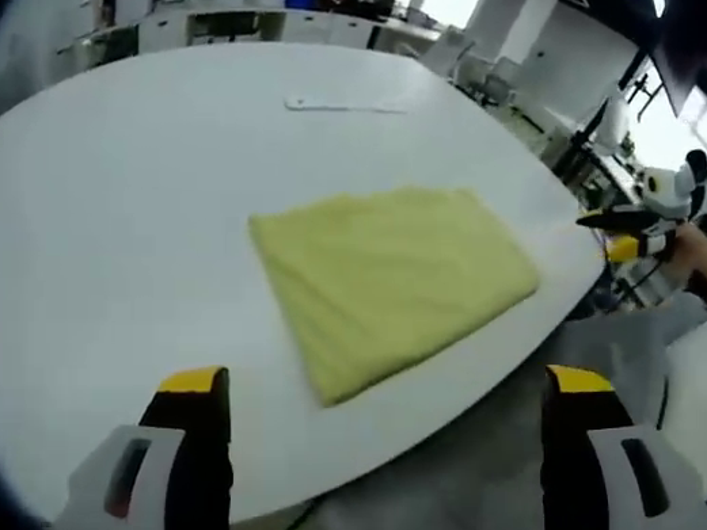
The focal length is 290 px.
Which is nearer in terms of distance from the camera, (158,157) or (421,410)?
(421,410)

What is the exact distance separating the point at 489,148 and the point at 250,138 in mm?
577

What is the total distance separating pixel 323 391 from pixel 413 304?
134 millimetres

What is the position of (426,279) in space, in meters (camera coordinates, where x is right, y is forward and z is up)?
(0.085, 0.329, -0.018)

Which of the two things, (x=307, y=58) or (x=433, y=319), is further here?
(x=307, y=58)

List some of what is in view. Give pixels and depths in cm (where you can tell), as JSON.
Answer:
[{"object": "yellow garment", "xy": [392, 281], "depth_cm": 31.7}, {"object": "thin pale strip", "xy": [338, 105], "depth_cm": 56.0}, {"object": "round white table", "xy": [101, 202]}]

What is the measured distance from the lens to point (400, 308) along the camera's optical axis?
0.975 feet

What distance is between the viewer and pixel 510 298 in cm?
34.2

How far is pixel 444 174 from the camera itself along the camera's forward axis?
19.49 inches

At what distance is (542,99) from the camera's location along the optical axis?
3.406 meters

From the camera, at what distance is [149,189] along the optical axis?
0.310 meters

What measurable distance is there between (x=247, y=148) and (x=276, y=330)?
0.961 ft

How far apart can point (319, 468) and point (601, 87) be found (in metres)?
5.147

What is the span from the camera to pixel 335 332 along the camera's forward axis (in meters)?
0.264

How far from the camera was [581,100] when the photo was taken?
2827 mm

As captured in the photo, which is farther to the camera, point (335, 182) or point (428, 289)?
point (335, 182)

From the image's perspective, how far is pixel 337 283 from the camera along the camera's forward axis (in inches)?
11.72

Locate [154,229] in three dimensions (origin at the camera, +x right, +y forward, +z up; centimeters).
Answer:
(-23.9, 28.1, 3.8)
